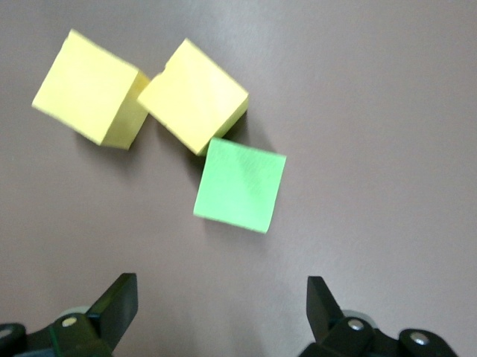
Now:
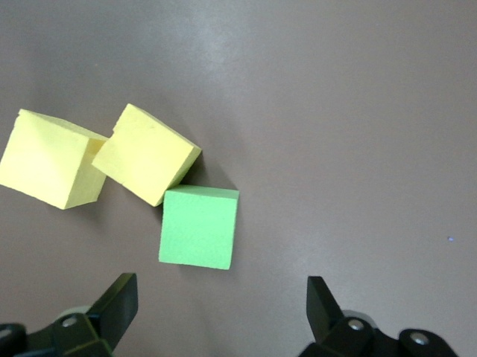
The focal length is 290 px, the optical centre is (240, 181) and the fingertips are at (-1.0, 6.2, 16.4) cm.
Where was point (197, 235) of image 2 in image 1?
[238, 190]
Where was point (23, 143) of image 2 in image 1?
[68, 66]
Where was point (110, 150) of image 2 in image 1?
[158, 87]
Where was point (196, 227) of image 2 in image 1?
[239, 181]
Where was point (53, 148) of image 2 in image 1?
[99, 77]
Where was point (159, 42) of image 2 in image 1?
out of view
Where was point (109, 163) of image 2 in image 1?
[155, 101]
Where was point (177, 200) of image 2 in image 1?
[221, 151]
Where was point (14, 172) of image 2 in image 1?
[55, 96]
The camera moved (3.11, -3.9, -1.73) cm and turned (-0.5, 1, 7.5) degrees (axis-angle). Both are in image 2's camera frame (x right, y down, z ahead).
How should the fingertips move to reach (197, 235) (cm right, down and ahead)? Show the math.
Match in image 1: (238, 190)
Lens distortion: small
With the camera's turn undone = (238, 190) rotated by (0.5, -1, -7.5) degrees = (234, 188)
Disparity in y = 188 − 235 = -47 px
Pixels from centre = 188 − 181 = 7 px
Depth = (focal length × move down − pixels from centre × move ahead) / disparity = (290 × (-3.9) − 7 × (-1.73)) / (-47) = (-1131 − (-12.11)) / (-47) = -1118.89 / (-47) = 23.8 cm
Right of the camera = (x − centre x) × depth / focal length = (197 − 240) × 23.8 / 290 = -3.5 cm
Down from the camera = (y − centre y) × depth / focal length = (235 − 181) × 23.8 / 290 = 4.4 cm
From the fingertips = (right, down, depth) − fingertips = (-3.5, 4.4, 23.8) − (-1.0, 6.2, 16.4) = (-2.5, -1.8, 7.4) cm
Would closing now pinch that exact spot? no
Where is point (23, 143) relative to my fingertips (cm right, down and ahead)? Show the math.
Match in image 1: (68, 66)
Lens distortion: small
With the camera's turn undone = (68, 66) rotated by (0.5, -1, -7.5) degrees = (47, 86)
Disparity in y = 86 − 143 = -57 px
Pixels from centre = 86 − 181 = -95 px
Depth = (focal length × move down − pixels from centre × move ahead) / disparity = (290 × (-3.9) − (-95) × (-1.73)) / (-57) = (-1131 − 164.35) / (-57) = -1295.35 / (-57) = 22.7 cm
Right of the camera ≈ -17.3 cm
Down from the camera ≈ -3.0 cm
From the fingertips = (right, down, depth) − fingertips = (-17.3, -3.0, 22.7) − (-1.0, 6.2, 16.4) = (-16.3, -9.2, 6.3) cm
Would closing now pinch that exact spot? no
